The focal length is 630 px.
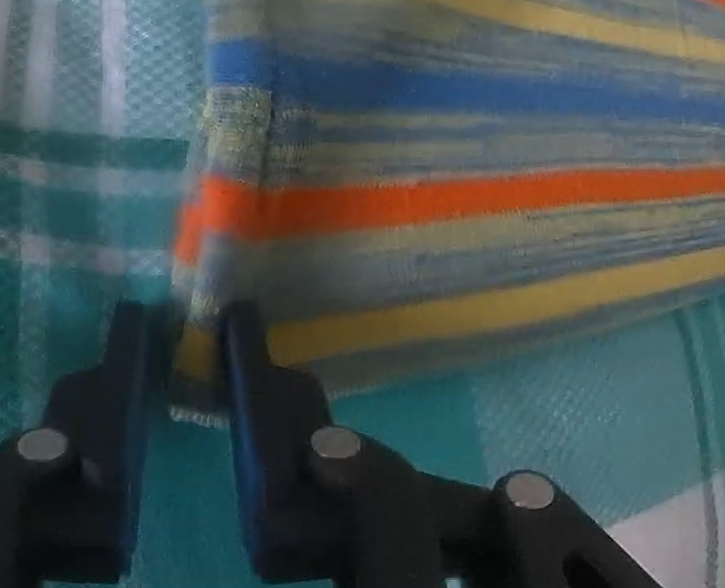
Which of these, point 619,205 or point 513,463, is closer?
point 513,463

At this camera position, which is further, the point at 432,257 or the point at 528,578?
the point at 432,257

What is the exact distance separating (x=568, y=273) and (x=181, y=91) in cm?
9.5

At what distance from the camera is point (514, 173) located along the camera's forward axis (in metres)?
0.14

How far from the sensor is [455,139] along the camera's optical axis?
136mm

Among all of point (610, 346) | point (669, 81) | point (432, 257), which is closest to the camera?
point (432, 257)

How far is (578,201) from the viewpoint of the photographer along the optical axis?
15.0 centimetres

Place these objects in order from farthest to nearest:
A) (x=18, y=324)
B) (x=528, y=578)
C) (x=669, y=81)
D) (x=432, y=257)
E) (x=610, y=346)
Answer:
(x=669, y=81), (x=610, y=346), (x=432, y=257), (x=18, y=324), (x=528, y=578)

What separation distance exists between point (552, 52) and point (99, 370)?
0.14m

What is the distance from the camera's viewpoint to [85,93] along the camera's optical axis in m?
0.10

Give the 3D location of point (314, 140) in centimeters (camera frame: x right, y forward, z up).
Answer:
(-0.9, 11.8, 2.9)

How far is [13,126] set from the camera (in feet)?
0.32

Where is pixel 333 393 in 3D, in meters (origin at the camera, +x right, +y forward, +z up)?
(-0.005, 0.117, -0.018)

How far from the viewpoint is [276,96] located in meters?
0.11

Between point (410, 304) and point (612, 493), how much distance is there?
72mm

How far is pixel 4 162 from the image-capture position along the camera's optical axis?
9.6 centimetres

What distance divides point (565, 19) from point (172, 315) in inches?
5.45

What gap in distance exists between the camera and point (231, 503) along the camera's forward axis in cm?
10.4

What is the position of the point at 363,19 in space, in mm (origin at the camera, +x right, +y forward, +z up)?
(2, 129, 59)

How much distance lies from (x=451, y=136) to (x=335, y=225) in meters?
0.04

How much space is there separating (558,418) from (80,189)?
0.11 metres

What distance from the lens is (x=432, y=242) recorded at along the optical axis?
128 mm

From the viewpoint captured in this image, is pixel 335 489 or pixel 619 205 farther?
pixel 619 205
